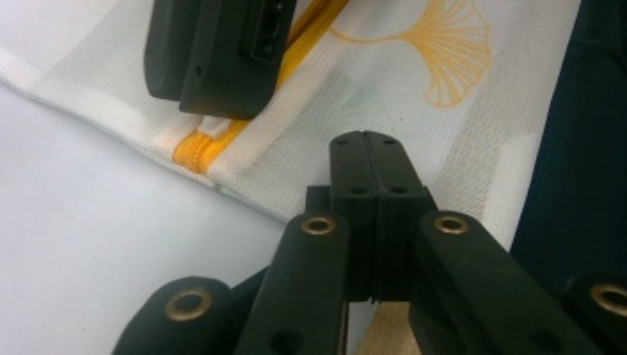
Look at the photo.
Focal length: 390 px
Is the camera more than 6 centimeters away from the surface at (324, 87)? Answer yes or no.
yes
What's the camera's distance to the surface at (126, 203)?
The camera is 11.7 centimeters from the surface at (126, 203).
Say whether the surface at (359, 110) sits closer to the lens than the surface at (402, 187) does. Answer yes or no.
no
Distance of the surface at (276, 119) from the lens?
Close to 12.4 centimeters.
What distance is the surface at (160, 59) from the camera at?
10.6 centimeters.
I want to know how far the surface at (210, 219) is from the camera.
Close to 11.2 centimeters.
